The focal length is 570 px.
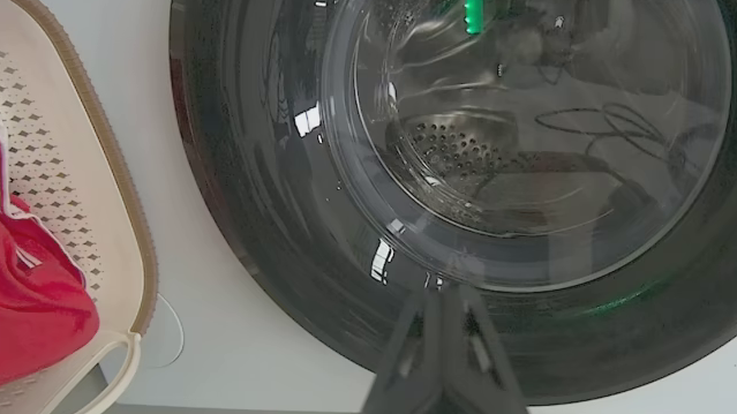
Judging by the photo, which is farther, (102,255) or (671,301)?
(102,255)

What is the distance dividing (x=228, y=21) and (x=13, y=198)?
8.63 inches

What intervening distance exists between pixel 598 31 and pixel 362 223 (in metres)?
0.220

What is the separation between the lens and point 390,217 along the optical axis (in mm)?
451

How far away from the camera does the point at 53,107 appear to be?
44.8 cm

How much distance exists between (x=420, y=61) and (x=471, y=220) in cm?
12.7

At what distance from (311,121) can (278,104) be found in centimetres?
2.7

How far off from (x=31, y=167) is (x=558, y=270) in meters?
0.414

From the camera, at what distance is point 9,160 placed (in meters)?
0.472

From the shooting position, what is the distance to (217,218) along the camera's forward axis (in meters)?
0.426

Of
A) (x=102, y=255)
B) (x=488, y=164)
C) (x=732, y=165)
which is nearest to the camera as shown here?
(x=732, y=165)

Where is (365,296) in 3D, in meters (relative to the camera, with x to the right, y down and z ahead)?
(-0.002, 0.070, 0.439)

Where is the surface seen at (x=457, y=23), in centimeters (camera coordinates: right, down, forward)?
(6.1, -12.7, 38.2)

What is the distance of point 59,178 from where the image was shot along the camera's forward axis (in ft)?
1.556

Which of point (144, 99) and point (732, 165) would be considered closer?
point (732, 165)

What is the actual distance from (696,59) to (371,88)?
8.77 inches

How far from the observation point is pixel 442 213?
0.436m

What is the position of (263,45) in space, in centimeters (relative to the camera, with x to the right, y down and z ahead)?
(-6.8, -10.5, 38.0)

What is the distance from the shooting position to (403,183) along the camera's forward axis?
0.439 metres

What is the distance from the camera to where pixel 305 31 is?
385 millimetres

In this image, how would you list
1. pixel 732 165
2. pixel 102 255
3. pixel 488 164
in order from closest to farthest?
1. pixel 732 165
2. pixel 488 164
3. pixel 102 255

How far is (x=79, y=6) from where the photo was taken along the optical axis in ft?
1.419
